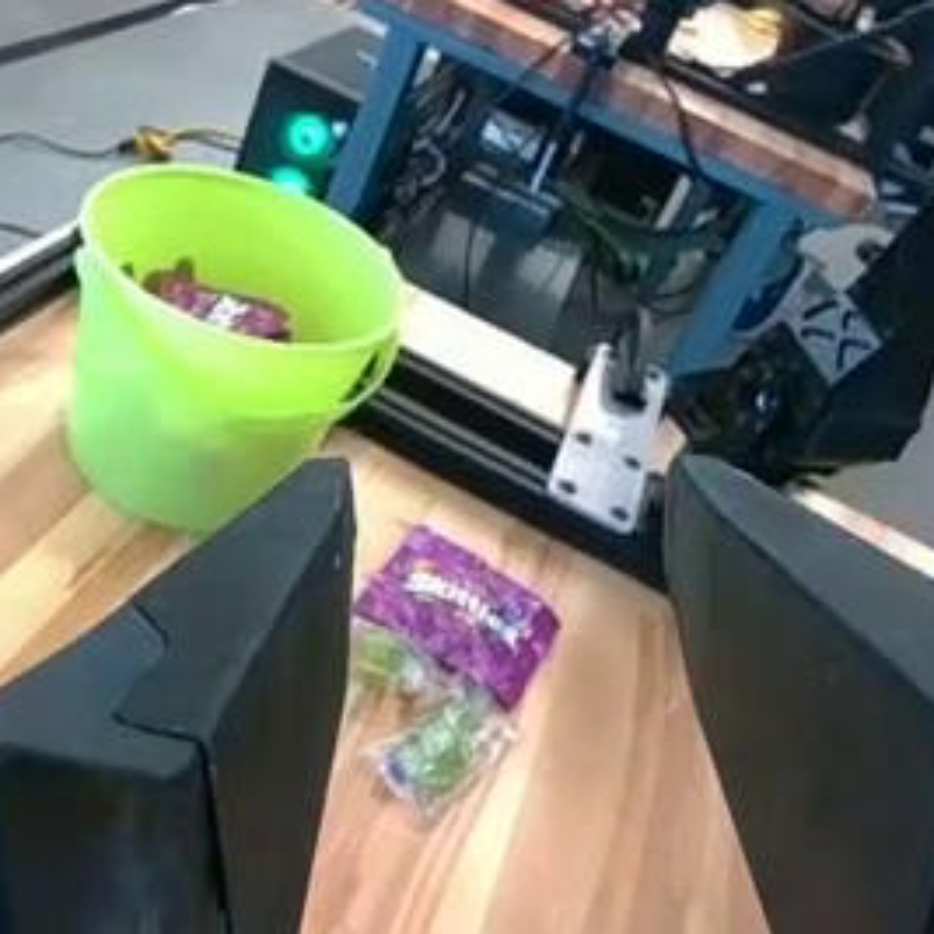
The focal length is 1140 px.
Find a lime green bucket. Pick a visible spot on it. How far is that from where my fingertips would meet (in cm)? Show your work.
Where the fingertips would meet: pixel (525, 515), depth ~ 11.0 cm
Lime green bucket: pixel (232, 344), depth ~ 43.2 cm
Ahead = object depth - fingertip depth = 43.2 - 11.0 = 32.2 cm
Right of the fingertips ~ -8.1 cm
Down from the fingertips ~ -0.9 cm
Distance = sqrt(ahead**2 + right**2 + down**2) = sqrt(32.2**2 + (-8.1)**2 + (-0.9)**2) = 33.2 cm
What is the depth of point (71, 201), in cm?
252.8
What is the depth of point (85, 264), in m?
0.458
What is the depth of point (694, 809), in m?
0.475
